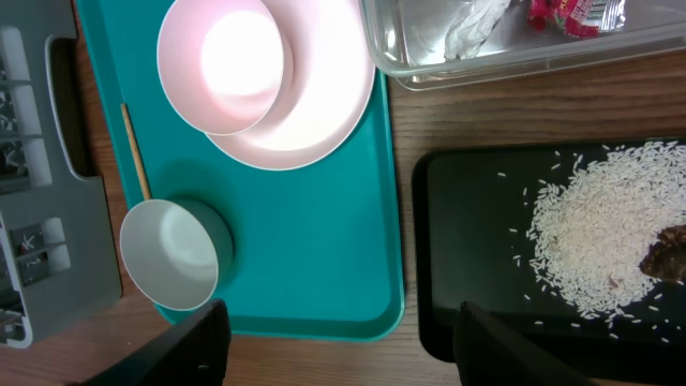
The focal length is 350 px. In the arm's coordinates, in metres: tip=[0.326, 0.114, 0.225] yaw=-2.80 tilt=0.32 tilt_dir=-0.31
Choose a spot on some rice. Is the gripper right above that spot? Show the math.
Rice: at (601, 218)
Going straight down, the gripper lands at: (406, 171)
Offset right in the picture ≈ 0.153 m
Offset up in the picture ≈ -0.026 m
Picture right, in the arm's axes = (cos(yaw), sin(yaw)) = (cos(-2.80), sin(-2.80)) = (-0.942, -0.335)
Picture up, in the arm's axes = (-sin(yaw), cos(yaw)) = (0.335, -0.942)
Move = offset right × picture right + offset up × picture up = 0.153 × (-0.942, -0.335) + (-0.026) × (0.335, -0.942) = (-0.153, -0.027) m
Target = tip + move = (0.326, 0.114) + (-0.153, -0.027) = (0.173, 0.087) m
Length of the move = √((-0.153)² + (-0.027)²) = 0.155 m
Lined up (within 0.02 m)? 0.155 ≥ 0.02, so no
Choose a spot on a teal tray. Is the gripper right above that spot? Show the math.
Teal tray: at (311, 216)
Going straight down, the gripper lands at: (406, 171)
Offset right in the picture ≈ -0.092 m
Offset up in the picture ≈ -0.049 m
Picture right, in the arm's axes = (cos(yaw), sin(yaw)) = (cos(-2.80), sin(-2.80)) = (-0.942, -0.335)
Picture up, in the arm's axes = (-sin(yaw), cos(yaw)) = (0.335, -0.942)
Move = offset right × picture right + offset up × picture up = -0.092 × (-0.942, -0.335) + (-0.049) × (0.335, -0.942) = (0.070, 0.077) m
Target = tip + move = (0.326, 0.114) + (0.070, 0.077) = (0.396, 0.191) m
Length of the move = √(0.070² + 0.077²) = 0.104 m
Lined up (within 0.02 m)? 0.104 ≥ 0.02, so no
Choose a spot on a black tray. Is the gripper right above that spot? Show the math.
Black tray: at (467, 202)
Going straight down, the gripper lands at: (406, 171)
Offset right in the picture ≈ 0.054 m
Offset up in the picture ≈ -0.024 m
Picture right, in the arm's axes = (cos(yaw), sin(yaw)) = (cos(-2.80), sin(-2.80)) = (-0.942, -0.335)
Picture up, in the arm's axes = (-sin(yaw), cos(yaw)) = (0.335, -0.942)
Move = offset right × picture right + offset up × picture up = 0.054 × (-0.942, -0.335) + (-0.024) × (0.335, -0.942) = (-0.059, 0.005) m
Target = tip + move = (0.326, 0.114) + (-0.059, 0.005) = (0.267, 0.119) m
Length of the move = √((-0.059)² + 0.005²) = 0.059 m
Lined up (within 0.02 m)? 0.059 ≥ 0.02, so no
